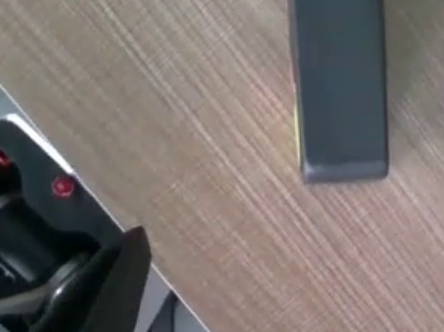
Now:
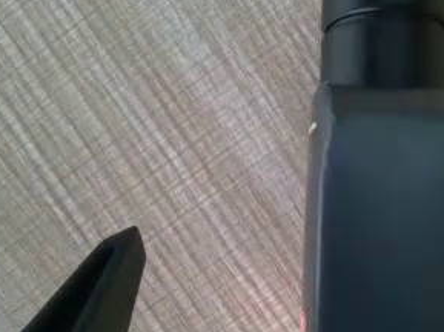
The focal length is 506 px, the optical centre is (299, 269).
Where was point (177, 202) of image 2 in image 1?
[208, 38]
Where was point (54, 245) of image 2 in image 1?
[129, 75]
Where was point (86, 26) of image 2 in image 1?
out of view
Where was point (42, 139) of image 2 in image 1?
[117, 3]
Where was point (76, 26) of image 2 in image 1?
out of view
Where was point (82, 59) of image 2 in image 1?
out of view
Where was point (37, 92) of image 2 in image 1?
out of view
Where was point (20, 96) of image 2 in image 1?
out of view
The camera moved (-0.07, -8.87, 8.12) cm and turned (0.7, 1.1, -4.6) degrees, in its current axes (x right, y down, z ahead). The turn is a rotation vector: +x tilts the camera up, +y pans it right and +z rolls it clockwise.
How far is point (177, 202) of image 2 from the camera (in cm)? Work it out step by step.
Same point in image 1: (208, 38)
Lens distortion: small
Without the rotation = (208, 38) rotated by (-0.7, -1.1, 4.6) degrees = (217, 38)
Shift in y = 38 - 202 = -164 px
Pixels from centre = 38 - 269 = -231 px
Depth = (focal length * move down - pixels from centre * move ahead) / shift = (506 * (-8.87) - (-231) * 8.12) / (-164) = (-4488.22 - (-1875.72)) / (-164) = -2612.5 / (-164) = 15.9 cm
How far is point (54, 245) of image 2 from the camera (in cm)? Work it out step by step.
Same point in image 1: (129, 75)
Lens distortion: small
Without the rotation = (129, 75) rotated by (-0.7, -1.1, 4.6) degrees = (135, 67)
Shift in y = 67 - 245 = -178 px
Pixels from centre = 67 - 269 = -202 px
Depth = (focal length * move down - pixels from centre * move ahead) / shift = (506 * (-8.87) - (-202) * 8.12) / (-178) = (-4488.22 - (-1640.24)) / (-178) = -2847.98 / (-178) = 16.0 cm
